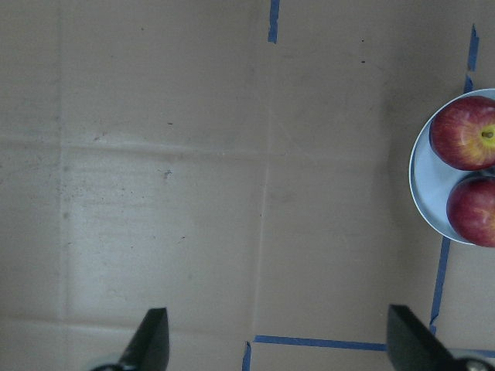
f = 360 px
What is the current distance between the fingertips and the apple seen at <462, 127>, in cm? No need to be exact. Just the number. 31
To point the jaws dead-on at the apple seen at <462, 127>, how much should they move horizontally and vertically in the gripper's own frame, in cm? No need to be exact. right 20 / up 10
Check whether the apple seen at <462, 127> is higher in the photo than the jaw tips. yes
